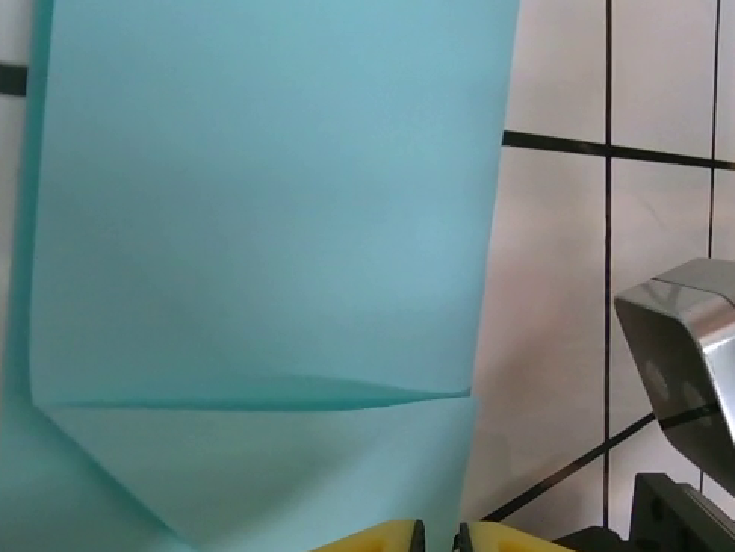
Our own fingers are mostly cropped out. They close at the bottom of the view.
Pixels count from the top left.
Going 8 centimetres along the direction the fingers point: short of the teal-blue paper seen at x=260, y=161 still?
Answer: no
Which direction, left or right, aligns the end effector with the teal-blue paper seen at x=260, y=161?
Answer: left
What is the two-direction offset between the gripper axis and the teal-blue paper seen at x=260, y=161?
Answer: left: 3.1 centimetres and up: 5.3 centimetres
